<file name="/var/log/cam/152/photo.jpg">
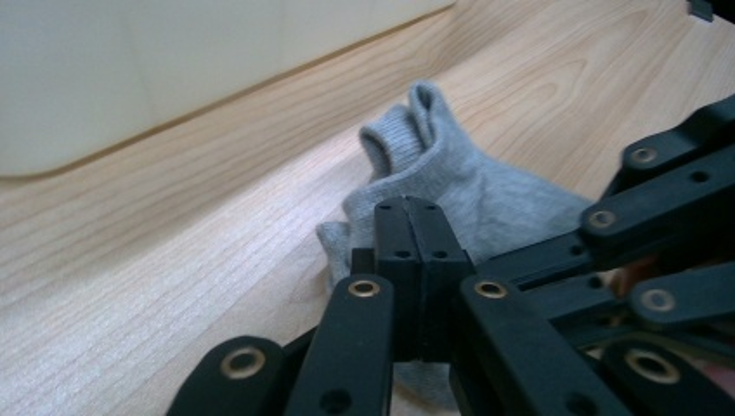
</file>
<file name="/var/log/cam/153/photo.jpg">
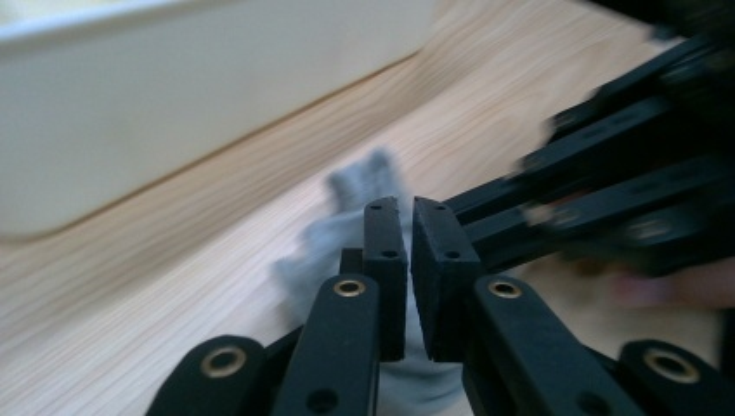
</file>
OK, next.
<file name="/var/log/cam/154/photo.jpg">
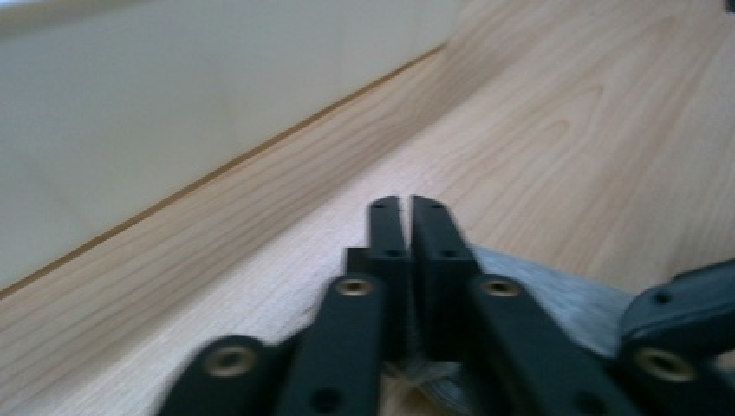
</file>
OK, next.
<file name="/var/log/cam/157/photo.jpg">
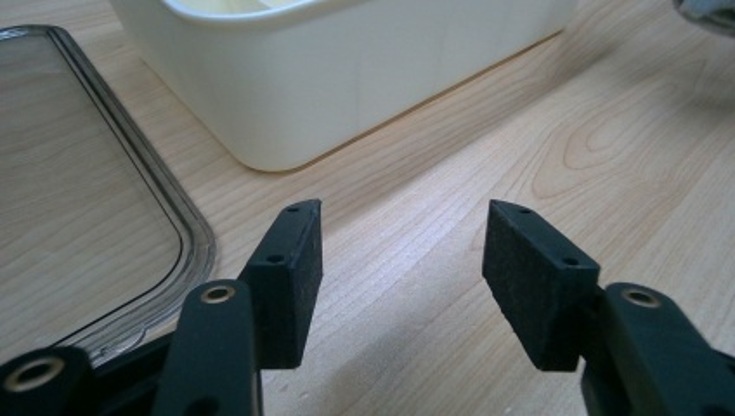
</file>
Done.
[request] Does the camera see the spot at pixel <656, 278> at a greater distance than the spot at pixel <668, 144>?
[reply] no
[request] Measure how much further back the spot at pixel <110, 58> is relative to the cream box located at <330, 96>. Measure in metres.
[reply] 0.093 m
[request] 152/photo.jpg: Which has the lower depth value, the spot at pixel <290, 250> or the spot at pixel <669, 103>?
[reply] the spot at pixel <290, 250>
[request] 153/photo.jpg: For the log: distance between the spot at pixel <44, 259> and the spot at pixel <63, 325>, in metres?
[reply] 0.031 m
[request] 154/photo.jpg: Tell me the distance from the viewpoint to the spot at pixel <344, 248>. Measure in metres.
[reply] 0.135 m
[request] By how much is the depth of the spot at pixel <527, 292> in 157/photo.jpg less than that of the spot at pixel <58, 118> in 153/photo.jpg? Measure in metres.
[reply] 0.040 m
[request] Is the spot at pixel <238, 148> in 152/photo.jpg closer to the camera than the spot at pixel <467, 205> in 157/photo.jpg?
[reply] yes
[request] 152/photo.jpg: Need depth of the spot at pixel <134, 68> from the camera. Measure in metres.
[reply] 0.116 m
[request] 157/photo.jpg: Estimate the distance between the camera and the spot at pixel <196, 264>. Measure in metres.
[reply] 0.145 m
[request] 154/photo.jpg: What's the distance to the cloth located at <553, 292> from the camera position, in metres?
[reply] 0.101 m
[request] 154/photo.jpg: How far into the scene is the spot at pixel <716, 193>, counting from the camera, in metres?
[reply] 0.167 m
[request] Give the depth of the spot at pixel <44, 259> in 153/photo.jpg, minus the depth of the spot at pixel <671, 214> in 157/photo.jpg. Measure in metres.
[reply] -0.028 m
